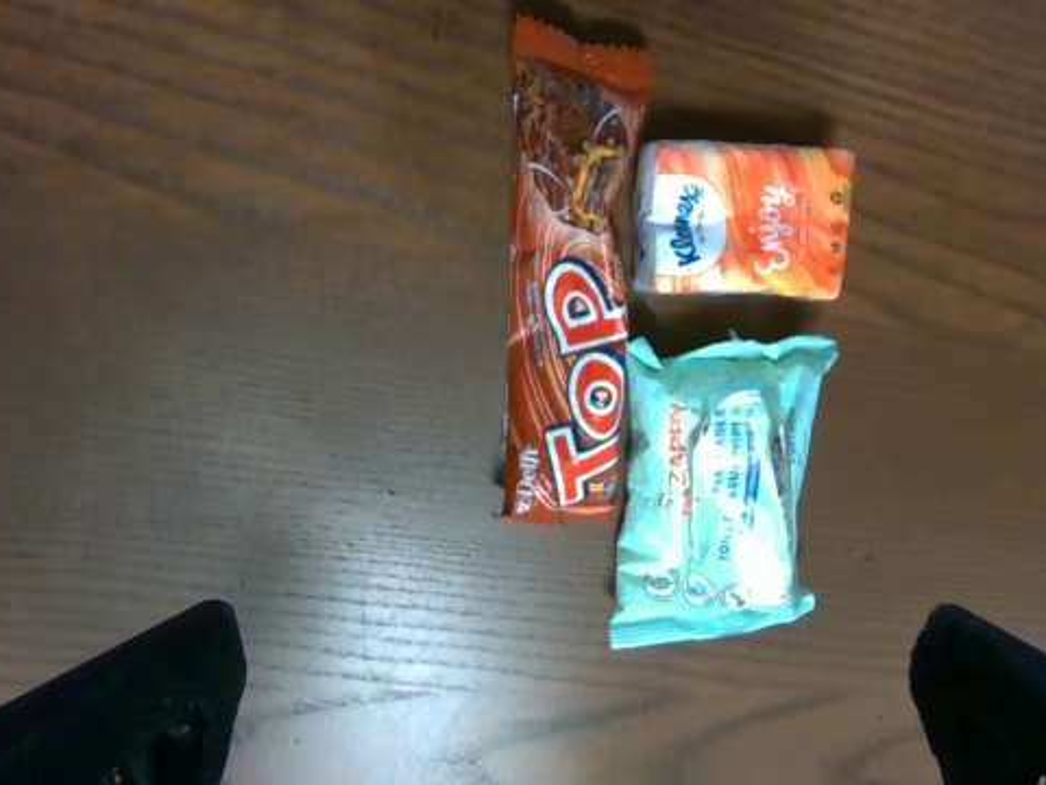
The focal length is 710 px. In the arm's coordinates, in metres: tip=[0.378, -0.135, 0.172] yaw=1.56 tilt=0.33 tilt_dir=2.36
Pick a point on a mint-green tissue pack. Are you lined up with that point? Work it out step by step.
Mint-green tissue pack: at (722, 400)
Going straight down, the gripper lands at: (458, 380)
Offset right in the picture ≈ 0.091 m
Offset up in the picture ≈ -0.003 m
Picture right, in the arm's axes = (cos(yaw), sin(yaw)) = (cos(1.56), sin(1.56)) = (0.011, 1.000)
Picture up, in the arm's axes = (-sin(yaw), cos(yaw)) = (-1.000, 0.011)
Move = offset right * picture right + offset up * picture up = 0.091 * (0.011, 1.000) + (-0.003) * (-1.000, 0.011) = (0.004, 0.091) m
Goal = tip + move = (0.378, -0.135) + (0.004, 0.091) = (0.382, -0.044) m
Length of the move = sqrt(0.004^2 + 0.091^2) = 0.091 m
Lined up (within 0.02 m)? 0.091 >= 0.02, so no
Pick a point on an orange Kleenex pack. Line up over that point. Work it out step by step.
Orange Kleenex pack: at (739, 203)
Going straight down, the gripper lands at: (458, 380)
Offset right in the picture ≈ 0.094 m
Offset up in the picture ≈ 0.065 m
Picture right, in the arm's axes = (cos(yaw), sin(yaw)) = (cos(1.56), sin(1.56)) = (0.011, 1.000)
Picture up, in the arm's axes = (-sin(yaw), cos(yaw)) = (-1.000, 0.011)
Move = offset right * picture right + offset up * picture up = 0.094 * (0.011, 1.000) + 0.065 * (-1.000, 0.011) = (-0.064, 0.095) m
Goal = tip + move = (0.378, -0.135) + (-0.064, 0.095) = (0.314, -0.040) m
Length of the move = sqrt((-0.064)^2 + 0.095^2) = 0.115 m
Lined up already (within 0.02 m)? 0.115 >= 0.02, so no
